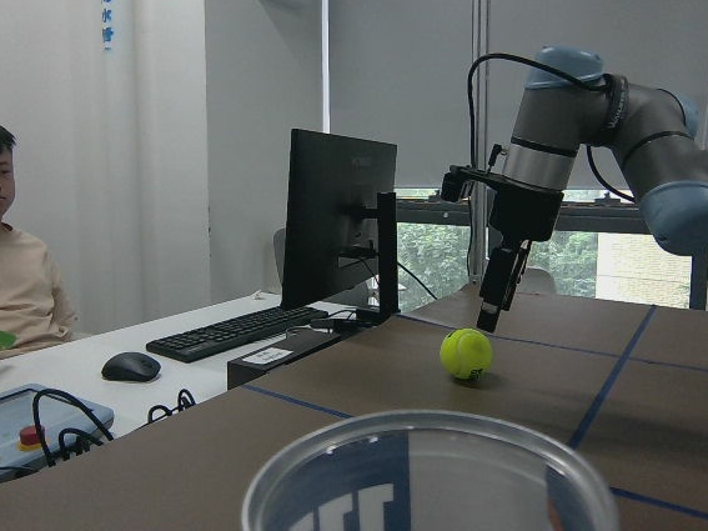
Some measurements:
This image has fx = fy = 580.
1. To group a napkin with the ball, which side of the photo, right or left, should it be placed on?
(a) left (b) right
(b) right
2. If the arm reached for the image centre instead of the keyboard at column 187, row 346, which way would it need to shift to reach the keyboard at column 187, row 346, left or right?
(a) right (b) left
(b) left
